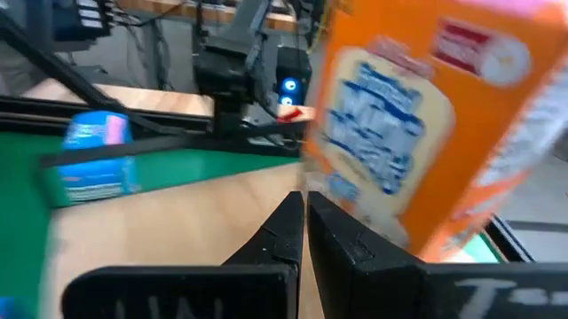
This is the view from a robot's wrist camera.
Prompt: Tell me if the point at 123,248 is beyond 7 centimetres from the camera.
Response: Yes

